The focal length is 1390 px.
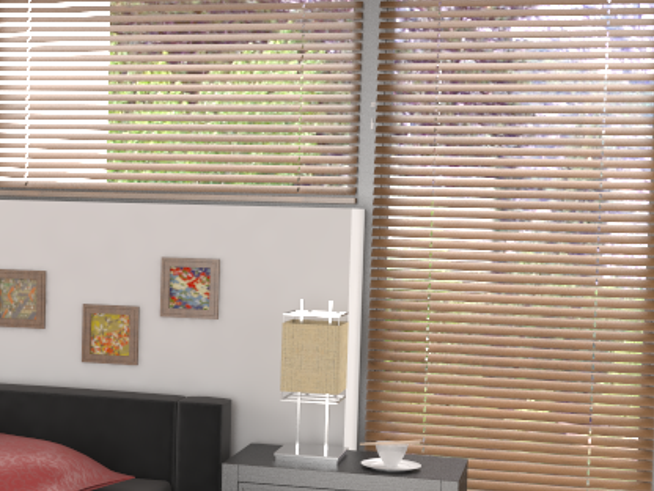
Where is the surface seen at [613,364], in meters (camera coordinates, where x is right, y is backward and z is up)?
(0.93, -4.71, -0.39)

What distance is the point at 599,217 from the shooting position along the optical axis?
4.76 metres

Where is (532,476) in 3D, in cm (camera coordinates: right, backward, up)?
(68, -475, -77)

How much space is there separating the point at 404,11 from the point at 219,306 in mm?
1176

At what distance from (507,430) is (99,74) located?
74.7 inches

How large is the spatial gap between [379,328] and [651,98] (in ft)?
3.78

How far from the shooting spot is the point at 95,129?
4961mm

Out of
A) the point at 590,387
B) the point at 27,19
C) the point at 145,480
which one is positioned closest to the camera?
the point at 145,480

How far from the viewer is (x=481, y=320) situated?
15.6ft

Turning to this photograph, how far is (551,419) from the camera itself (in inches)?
186

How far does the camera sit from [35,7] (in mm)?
5020

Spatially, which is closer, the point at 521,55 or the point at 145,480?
the point at 145,480

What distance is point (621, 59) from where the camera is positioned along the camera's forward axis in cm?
467

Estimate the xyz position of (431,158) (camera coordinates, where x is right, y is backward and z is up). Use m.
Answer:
(0.35, -4.79, 0.29)

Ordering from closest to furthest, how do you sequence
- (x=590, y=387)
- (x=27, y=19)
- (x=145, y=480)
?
(x=145, y=480) < (x=590, y=387) < (x=27, y=19)

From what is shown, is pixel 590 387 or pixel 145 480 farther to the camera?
pixel 590 387

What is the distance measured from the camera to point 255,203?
491cm

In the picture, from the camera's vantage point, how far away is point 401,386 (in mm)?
4813

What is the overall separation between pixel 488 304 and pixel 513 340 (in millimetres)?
155

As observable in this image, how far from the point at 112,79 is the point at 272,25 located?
0.60m

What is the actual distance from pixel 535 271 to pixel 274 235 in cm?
87

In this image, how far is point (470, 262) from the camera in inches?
190

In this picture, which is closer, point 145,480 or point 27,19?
point 145,480
